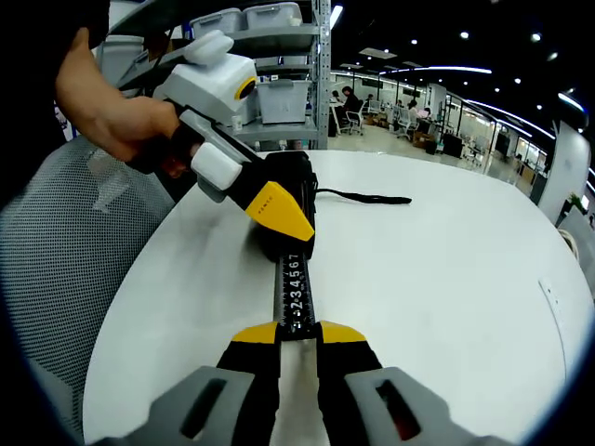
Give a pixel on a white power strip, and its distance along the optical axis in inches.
Not visible.
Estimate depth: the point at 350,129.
Around 154.6 inches.
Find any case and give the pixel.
296,170
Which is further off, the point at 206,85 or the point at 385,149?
The point at 385,149.
